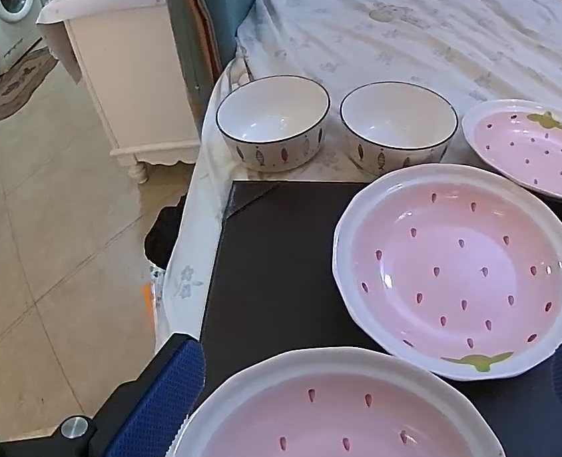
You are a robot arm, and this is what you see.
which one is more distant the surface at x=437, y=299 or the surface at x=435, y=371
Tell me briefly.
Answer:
Looks like the surface at x=437, y=299.
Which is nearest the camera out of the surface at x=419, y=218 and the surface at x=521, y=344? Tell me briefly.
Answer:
The closer one is the surface at x=521, y=344.
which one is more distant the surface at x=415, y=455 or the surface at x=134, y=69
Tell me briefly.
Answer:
The surface at x=134, y=69, it's more distant.
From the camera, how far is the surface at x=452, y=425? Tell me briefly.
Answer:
Depth: 20.5 cm.
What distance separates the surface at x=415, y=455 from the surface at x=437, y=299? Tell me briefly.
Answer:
The distance is about 12.0 cm.
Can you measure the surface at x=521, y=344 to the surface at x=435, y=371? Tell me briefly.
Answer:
roughly 7.3 cm
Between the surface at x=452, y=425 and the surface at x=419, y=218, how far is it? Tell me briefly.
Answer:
Close to 18.1 cm.
